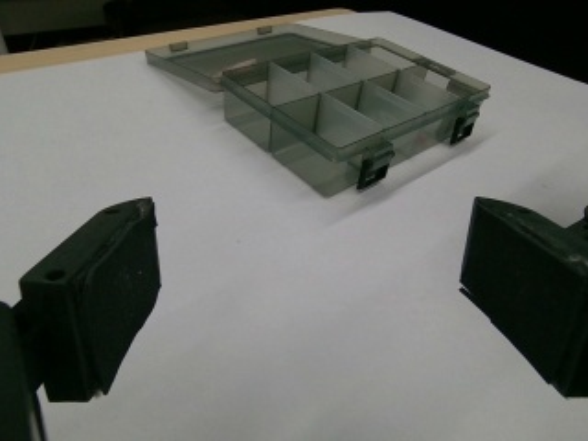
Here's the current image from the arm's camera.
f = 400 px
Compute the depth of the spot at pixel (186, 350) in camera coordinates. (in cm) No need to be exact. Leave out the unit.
18
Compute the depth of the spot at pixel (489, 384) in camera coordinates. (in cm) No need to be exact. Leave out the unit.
19
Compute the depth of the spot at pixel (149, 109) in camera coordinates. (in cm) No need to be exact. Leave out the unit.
34
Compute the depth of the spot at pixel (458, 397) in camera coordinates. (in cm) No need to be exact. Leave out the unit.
18
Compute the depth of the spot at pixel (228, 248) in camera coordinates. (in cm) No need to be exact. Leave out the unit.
23
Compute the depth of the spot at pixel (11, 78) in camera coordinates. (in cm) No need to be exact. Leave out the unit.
35
